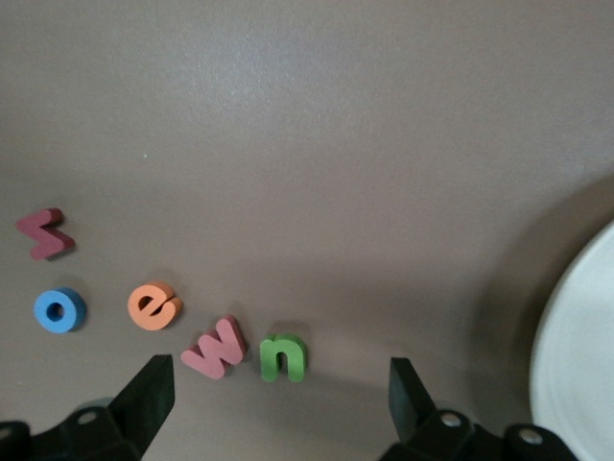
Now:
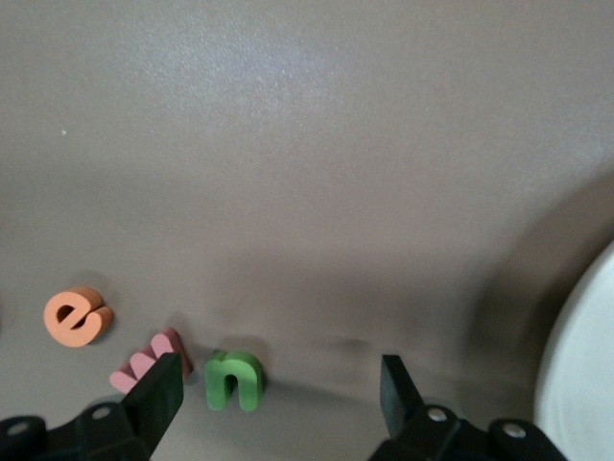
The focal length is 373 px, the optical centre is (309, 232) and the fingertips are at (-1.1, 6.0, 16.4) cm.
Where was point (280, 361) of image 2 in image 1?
[318, 344]
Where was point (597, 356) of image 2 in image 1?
[579, 350]
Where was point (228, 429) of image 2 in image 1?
[278, 398]
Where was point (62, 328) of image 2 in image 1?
[143, 315]
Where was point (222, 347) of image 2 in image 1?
[272, 329]
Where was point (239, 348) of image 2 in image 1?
[287, 330]
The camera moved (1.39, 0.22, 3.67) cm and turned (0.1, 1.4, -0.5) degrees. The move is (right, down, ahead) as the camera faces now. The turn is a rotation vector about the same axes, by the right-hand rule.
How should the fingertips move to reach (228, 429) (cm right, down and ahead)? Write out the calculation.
Match in image 1: (278, 398)
Lens distortion: small
Corrected for the turn = (278, 398) rotated by (-0.1, -1.4, 0.5) degrees = (267, 399)
Parallax in x = 267 - 228 = 39 px
Pixels from centre = 267 - 309 = -42 px
Depth = (focal length * move right - pixels from centre * move ahead) / parallax = (373 * 1.39 - (-42) * 3.67) / 39 = (518.47 - (-154.14)) / 39 = 672.61 / 39 = 17.2 cm
Right of the camera = (x - centre x) * depth / focal length = (228 - 309) * 17.2 / 373 = -3.7 cm
Down from the camera = (y - centre y) * depth / focal length = (429 - 232) * 17.2 / 373 = 9.1 cm
Offset = (right, down, depth) - fingertips = (-3.7, 9.1, 17.2) - (-1.1, 6.0, 16.4) = (-2.6, 3.1, 0.8) cm
Between the fingers? no
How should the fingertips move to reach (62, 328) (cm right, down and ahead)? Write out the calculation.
Match in image 1: (143, 315)
Lens distortion: small
Corrected for the turn = (143, 315) rotated by (-0.1, -1.4, 0.5) degrees = (131, 315)
Parallax in x = 131 - 62 = 69 px
Pixels from centre = 131 - 309 = -178 px
Depth = (focal length * move right - pixels from centre * move ahead) / parallax = (373 * 1.39 - (-178) * 3.67) / 69 = (518.47 - (-653.26)) / 69 = 1171.73 / 69 = 17.0 cm
Right of the camera ≈ -11.4 cm
Down from the camera ≈ 4.5 cm
Offset = (right, down, depth) - fingertips = (-11.4, 4.5, 17.0) - (-1.1, 6.0, 16.4) = (-10.3, -1.5, 0.6) cm
Between the fingers? no
